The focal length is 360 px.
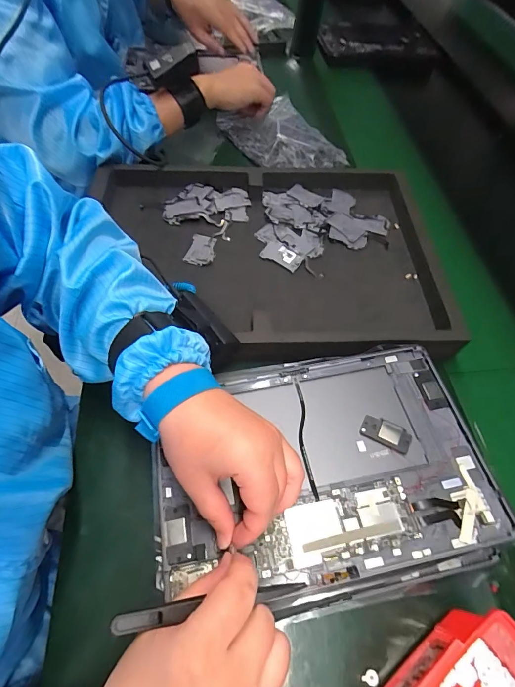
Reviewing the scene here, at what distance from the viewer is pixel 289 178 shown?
0.493m

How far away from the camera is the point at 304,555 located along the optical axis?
258 mm

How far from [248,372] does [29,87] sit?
1.476ft

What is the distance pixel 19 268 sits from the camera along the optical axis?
252 millimetres

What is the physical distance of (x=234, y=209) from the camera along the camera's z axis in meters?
0.487

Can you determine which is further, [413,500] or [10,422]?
[413,500]

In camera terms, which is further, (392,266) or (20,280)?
(392,266)

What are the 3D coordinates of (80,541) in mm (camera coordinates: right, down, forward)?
(-150, 168, 309)

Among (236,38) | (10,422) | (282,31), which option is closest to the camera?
(10,422)

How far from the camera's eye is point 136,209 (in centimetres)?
48.7

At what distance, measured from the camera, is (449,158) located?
1071 mm

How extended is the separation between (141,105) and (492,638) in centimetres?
66.5

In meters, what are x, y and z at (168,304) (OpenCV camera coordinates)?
(-0.072, -0.032, 0.296)

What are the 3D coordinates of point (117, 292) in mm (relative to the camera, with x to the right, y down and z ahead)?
(-104, -38, 270)

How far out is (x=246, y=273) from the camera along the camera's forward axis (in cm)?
44.1

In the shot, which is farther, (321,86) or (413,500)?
(321,86)

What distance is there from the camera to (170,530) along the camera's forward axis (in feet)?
0.875

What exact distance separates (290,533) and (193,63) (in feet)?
1.924

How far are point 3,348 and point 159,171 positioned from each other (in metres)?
0.353

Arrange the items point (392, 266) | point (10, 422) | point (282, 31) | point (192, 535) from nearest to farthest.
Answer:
1. point (10, 422)
2. point (192, 535)
3. point (392, 266)
4. point (282, 31)

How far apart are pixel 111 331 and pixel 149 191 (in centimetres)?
30.2

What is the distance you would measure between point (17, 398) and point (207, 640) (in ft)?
0.614

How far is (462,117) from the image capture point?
961 millimetres
